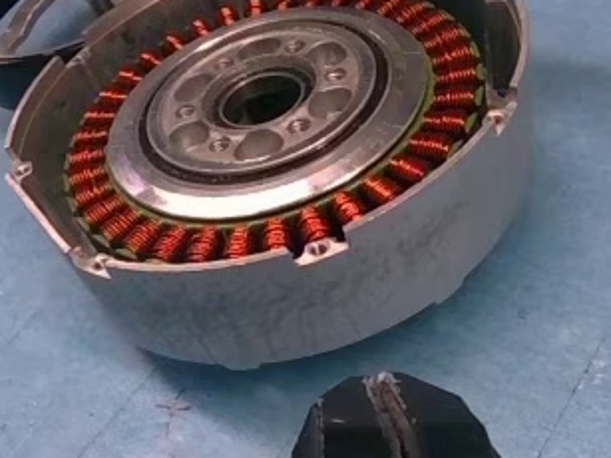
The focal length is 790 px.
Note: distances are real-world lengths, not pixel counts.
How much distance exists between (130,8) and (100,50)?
0.47 inches

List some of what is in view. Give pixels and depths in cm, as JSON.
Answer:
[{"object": "round grey copper-wound motor housing", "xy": [277, 164], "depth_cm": 13.8}]

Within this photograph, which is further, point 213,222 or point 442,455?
point 213,222

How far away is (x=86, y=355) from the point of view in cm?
15.8

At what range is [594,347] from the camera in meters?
0.130

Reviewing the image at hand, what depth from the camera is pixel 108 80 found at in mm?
177

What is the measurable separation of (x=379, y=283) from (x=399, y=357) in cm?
2.2

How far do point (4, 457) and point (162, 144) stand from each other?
0.067 m

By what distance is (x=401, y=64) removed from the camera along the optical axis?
148mm

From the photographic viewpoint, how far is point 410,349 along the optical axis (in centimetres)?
13.9

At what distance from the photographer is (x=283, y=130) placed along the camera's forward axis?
14.4 cm

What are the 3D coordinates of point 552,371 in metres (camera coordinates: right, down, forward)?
(0.041, 0.024, 0.129)

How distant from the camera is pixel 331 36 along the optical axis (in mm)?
158

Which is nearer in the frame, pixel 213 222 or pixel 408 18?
pixel 213 222

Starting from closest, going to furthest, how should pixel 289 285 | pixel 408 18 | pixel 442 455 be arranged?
pixel 442 455 < pixel 289 285 < pixel 408 18

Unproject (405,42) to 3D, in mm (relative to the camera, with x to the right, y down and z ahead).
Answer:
(19, -35, 153)

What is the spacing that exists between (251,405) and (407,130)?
0.182ft

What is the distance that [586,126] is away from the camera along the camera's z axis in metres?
0.165
